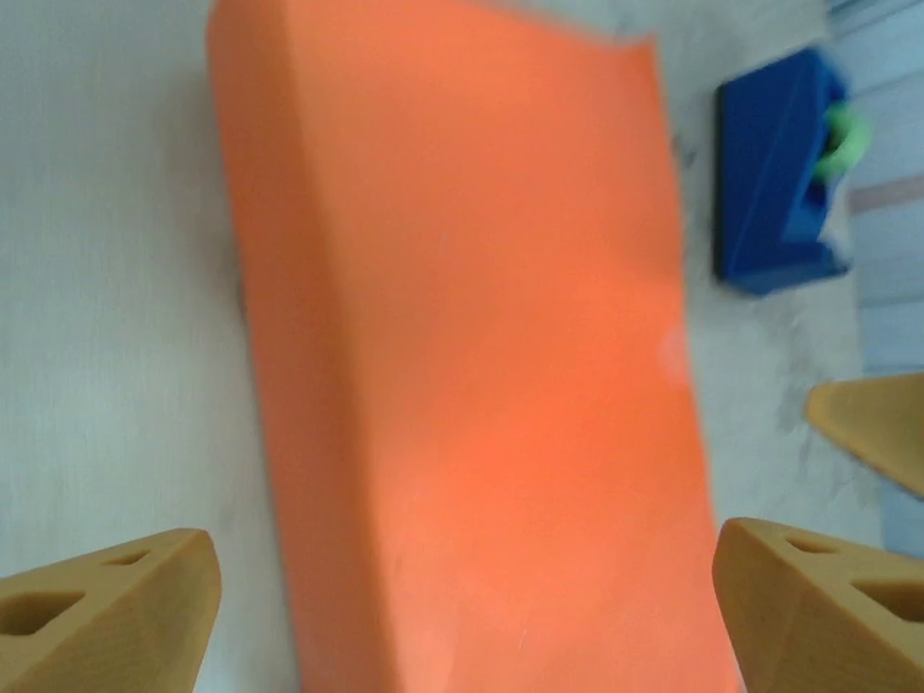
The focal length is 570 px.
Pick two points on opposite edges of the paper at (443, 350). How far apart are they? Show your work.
Actual size ≈ 15.5 cm
Edge pixels: (255, 373), (683, 321)
Apparent size = √((683 - 255)² + (373 - 321)²) = 431 px
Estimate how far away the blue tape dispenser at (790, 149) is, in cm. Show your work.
Actual size ≈ 15.4 cm
Edge pixels: (788, 288), (792, 54)
Apparent size = √((792 - 788)² + (288 - 54)²) = 234 px
Distance = focal length · actual size / apparent size = 570 · 15.4 / 234 = 37.5 cm
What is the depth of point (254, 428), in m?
0.186
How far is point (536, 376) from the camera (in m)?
0.169
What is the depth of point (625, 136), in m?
0.203
